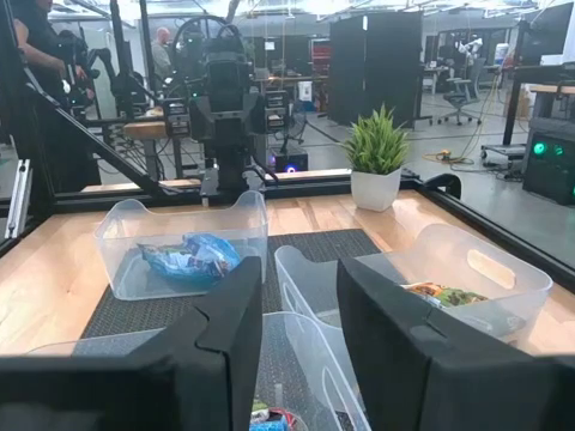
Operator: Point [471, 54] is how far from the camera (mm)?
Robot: 4883 millimeters.
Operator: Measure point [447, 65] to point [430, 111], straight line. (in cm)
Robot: 68.3 centimeters.
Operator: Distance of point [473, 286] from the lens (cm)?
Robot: 38.3 centimeters.
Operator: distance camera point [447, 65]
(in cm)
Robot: 503.6 centimeters.
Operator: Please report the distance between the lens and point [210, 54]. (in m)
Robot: 0.581 meters.
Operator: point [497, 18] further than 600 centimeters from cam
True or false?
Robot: False.
